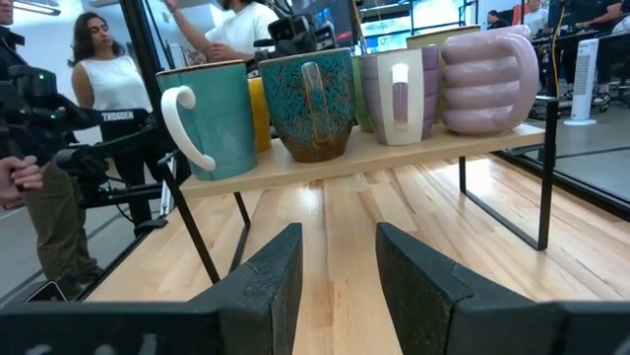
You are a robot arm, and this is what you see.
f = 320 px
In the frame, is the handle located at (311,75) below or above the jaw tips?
above
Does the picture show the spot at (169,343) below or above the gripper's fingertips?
below
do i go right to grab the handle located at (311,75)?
no
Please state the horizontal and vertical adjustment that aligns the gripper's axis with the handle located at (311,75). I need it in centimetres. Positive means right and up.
[-1.5, 4.1]
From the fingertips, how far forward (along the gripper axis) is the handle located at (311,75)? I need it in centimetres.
22.0
